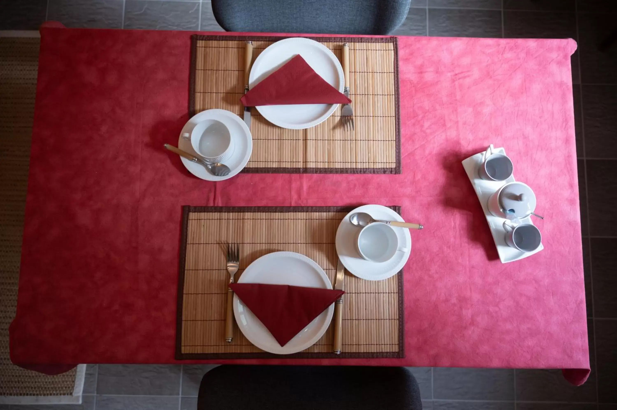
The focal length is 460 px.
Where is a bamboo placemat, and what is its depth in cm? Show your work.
Location: (255, 243)
Edge pixels: (181, 259), (403, 311)
Size in pixels = √((403 − 181)² + (311 − 259)²) = 228 px
Physical size ≈ 47.0 cm
Distance from the camera = focal length × physical size / size in pixels = 460 × 47.0 / 228 = 94.8 cm
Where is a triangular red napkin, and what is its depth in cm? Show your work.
Location: (285, 306)
Edge pixels: (242, 301), (327, 308)
Size in pixels = √((327 − 242)² + (308 − 301)²) = 85 px
Physical size ≈ 16.9 cm
Distance from the camera = focal length × physical size / size in pixels = 460 × 16.9 / 85 = 91.5 cm
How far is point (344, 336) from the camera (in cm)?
94.9
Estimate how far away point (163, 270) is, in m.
0.96
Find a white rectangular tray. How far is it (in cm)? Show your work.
Location: (492, 219)
Edge pixels: (473, 155), (515, 260)
Size in pixels = √((515 − 473)² + (260 − 155)²) = 113 px
Physical size ≈ 23.6 cm
Distance from the camera = focal length × physical size / size in pixels = 460 × 23.6 / 113 = 96.1 cm
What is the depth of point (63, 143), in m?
0.99
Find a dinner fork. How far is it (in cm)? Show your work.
Location: (230, 293)
Edge pixels: (227, 342), (234, 243)
Size in pixels = √((234 − 227)² + (342 − 243)²) = 99 px
Physical size ≈ 20.2 cm
Distance from the camera = focal length × physical size / size in pixels = 460 × 20.2 / 99 = 93.9 cm
